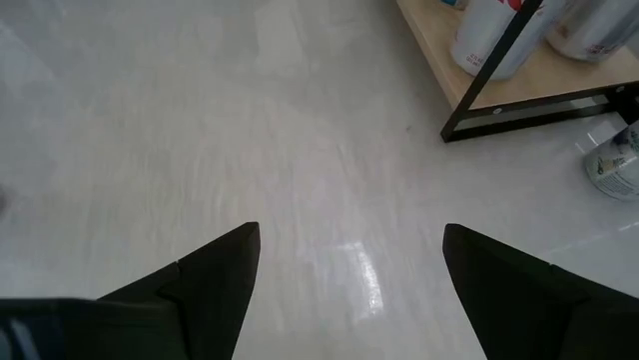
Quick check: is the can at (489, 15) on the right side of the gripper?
yes
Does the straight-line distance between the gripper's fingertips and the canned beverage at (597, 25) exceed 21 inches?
no
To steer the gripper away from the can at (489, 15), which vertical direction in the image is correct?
down
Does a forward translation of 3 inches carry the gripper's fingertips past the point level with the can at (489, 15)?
no
